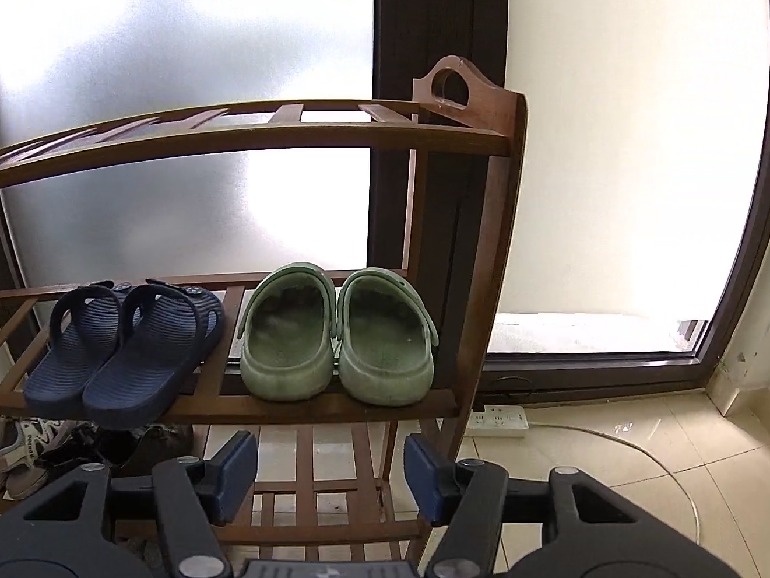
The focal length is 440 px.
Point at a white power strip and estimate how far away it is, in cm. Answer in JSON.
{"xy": [499, 420], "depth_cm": 87.4}
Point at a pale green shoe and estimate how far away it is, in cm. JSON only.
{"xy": [386, 330], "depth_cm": 32.4}
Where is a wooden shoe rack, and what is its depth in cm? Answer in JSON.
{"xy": [463, 341], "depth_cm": 30.6}
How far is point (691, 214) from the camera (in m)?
0.70
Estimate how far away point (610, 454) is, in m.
0.80
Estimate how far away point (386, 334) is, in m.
0.32
